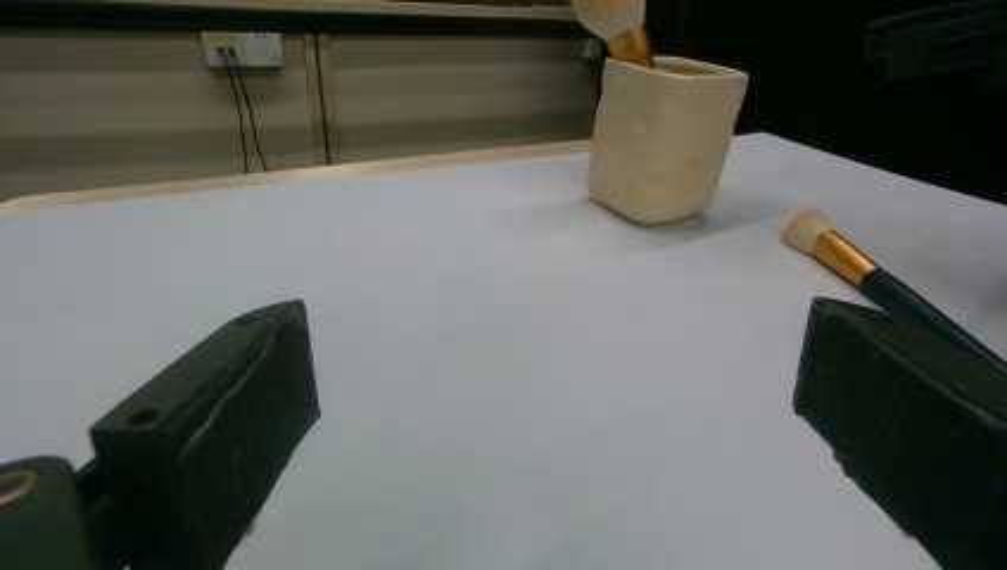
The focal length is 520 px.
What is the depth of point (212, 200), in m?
0.374
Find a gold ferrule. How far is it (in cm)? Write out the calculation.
Location: (837, 252)
Edge pixels: (817, 239), (865, 274)
Size in the image = √((865 − 817)² + (274 − 239)²) = 59 px
Actual size ≈ 3.9 cm
Depth = focal length × actual size ÷ size in the image = 520 × 3.9 ÷ 59 = 34.4 cm
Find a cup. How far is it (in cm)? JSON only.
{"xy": [668, 105], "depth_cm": 33.6}
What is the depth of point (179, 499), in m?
0.058
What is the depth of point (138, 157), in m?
1.247
